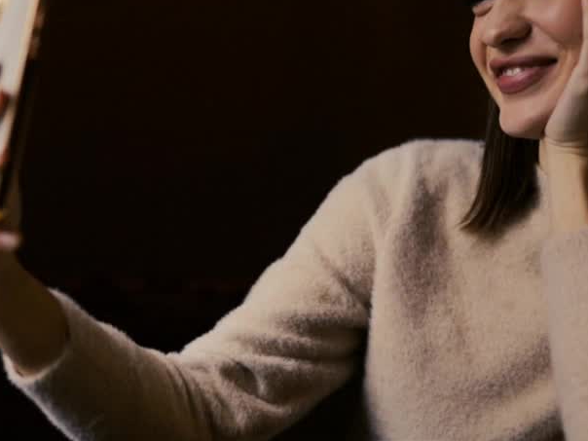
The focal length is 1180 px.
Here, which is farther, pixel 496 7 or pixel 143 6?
pixel 143 6

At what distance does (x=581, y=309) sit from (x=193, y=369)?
1.28ft

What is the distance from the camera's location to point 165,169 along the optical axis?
89.5 inches

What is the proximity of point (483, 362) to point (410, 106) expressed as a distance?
1149 millimetres

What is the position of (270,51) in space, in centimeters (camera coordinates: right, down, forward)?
(-5, -33, 231)

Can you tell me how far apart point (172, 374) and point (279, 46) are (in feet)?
4.23

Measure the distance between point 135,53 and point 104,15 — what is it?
94mm

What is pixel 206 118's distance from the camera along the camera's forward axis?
90.2 inches

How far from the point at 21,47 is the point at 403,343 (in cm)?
67

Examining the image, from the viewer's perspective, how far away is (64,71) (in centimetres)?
224

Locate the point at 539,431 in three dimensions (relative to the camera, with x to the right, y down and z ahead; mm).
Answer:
(262, 225, 1274)

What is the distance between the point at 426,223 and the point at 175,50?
1.05 metres

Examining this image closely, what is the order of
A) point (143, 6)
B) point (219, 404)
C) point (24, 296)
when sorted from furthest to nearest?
point (143, 6)
point (219, 404)
point (24, 296)

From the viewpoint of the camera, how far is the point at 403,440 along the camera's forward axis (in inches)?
50.9

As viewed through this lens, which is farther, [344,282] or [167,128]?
[167,128]

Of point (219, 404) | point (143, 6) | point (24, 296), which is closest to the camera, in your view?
point (24, 296)

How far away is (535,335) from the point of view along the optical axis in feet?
4.22

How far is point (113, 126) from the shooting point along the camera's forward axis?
225cm

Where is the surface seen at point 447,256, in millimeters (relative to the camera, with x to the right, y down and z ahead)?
(174, 41, 1343)

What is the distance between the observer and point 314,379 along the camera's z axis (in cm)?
130

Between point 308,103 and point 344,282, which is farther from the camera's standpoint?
point 308,103

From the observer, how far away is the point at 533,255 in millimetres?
1322

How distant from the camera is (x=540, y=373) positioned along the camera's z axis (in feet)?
4.22
